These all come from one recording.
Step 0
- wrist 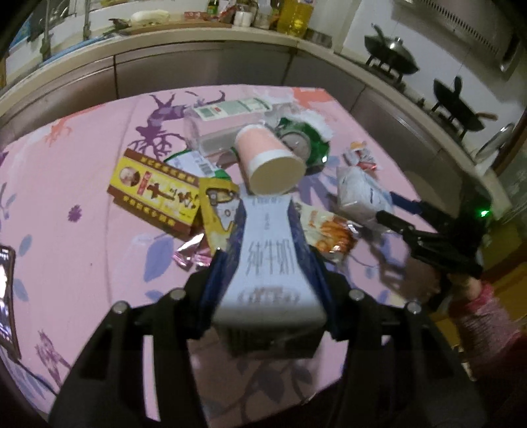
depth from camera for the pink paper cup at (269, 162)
The pink paper cup at (269, 162) appears at a camera distance of 21.5cm.

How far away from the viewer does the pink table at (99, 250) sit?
The pink table at (99, 250) has a depth from the camera of 16.4cm.

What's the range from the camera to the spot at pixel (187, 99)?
In this image, the depth of the spot at pixel (187, 99) is roughly 35.2cm.

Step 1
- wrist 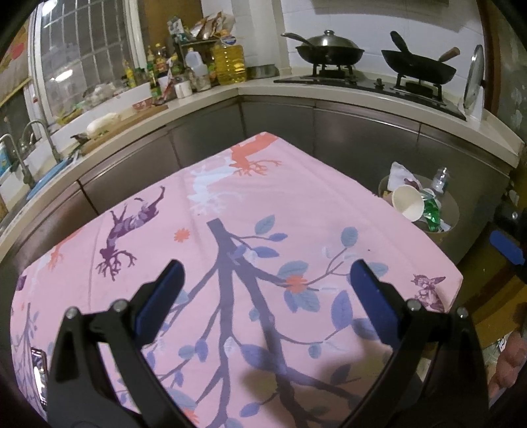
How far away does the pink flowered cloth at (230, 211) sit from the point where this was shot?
Looking through the camera, the pink flowered cloth at (230, 211) is about 35.1cm away.

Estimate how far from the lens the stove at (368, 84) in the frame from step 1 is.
From where the picture was taken, the stove at (368, 84) in the frame from step 1 is about 57.4cm away.

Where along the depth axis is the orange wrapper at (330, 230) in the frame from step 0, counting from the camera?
From where the picture was taken, the orange wrapper at (330, 230) in the frame from step 0 is about 23.6cm away.

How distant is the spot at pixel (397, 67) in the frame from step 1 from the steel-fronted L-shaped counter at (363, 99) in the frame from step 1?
distance from the steel-fronted L-shaped counter at (363, 99) in the frame from step 1 to the spot at pixel (397, 67) in the frame from step 1 is roughly 25.9cm

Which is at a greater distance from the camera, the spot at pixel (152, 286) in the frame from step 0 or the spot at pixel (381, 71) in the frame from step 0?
Between the spot at pixel (152, 286) in the frame from step 0 and the spot at pixel (381, 71) in the frame from step 0, the one lying at greater depth is the spot at pixel (381, 71) in the frame from step 0.

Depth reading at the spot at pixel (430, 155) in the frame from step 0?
The spot at pixel (430, 155) in the frame from step 0 is at a depth of 53.2cm.

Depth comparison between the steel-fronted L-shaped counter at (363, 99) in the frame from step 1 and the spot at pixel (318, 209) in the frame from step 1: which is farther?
Between the steel-fronted L-shaped counter at (363, 99) in the frame from step 1 and the spot at pixel (318, 209) in the frame from step 1, the one lying at greater depth is the steel-fronted L-shaped counter at (363, 99) in the frame from step 1.

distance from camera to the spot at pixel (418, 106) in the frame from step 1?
The photo places the spot at pixel (418, 106) in the frame from step 1 at a depth of 40.4cm.

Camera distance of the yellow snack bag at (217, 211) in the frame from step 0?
Looking through the camera, the yellow snack bag at (217, 211) in the frame from step 0 is about 18.8cm away.

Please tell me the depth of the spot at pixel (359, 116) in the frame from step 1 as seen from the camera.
From where the picture was taken, the spot at pixel (359, 116) in the frame from step 1 is about 55.0cm away.

